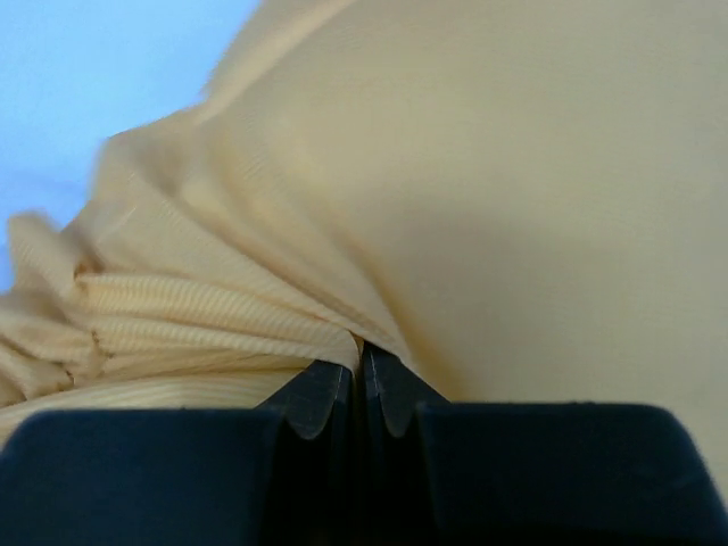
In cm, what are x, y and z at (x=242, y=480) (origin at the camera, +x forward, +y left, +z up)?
(3.6, 0.9, -1.7)

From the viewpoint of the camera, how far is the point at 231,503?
3.4 cm

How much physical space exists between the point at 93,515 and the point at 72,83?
31.1 centimetres

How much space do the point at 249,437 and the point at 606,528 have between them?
0.027m

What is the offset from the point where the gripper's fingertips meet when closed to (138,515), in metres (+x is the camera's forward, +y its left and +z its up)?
(-0.121, 0.011, 0.003)

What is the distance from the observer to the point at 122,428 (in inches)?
1.29

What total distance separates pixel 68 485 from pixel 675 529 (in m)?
0.039

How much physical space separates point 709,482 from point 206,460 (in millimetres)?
34

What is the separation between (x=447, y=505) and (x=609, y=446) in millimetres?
12

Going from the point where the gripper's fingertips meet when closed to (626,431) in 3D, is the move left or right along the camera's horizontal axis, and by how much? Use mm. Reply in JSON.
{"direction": "right", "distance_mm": 22}

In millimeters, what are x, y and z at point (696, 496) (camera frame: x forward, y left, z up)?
(28, -22, -14)

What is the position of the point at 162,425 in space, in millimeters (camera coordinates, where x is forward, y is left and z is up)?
(33, 14, -11)

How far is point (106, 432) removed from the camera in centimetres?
3.2

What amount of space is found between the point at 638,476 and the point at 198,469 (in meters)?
0.030

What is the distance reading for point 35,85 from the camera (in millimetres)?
264

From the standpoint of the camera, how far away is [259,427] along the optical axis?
0.039 m

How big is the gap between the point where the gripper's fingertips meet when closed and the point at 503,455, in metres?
0.120

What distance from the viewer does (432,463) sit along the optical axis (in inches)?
1.26

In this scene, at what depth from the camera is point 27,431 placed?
33 millimetres

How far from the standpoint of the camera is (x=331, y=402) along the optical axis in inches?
3.25

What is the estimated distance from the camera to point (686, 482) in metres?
0.028
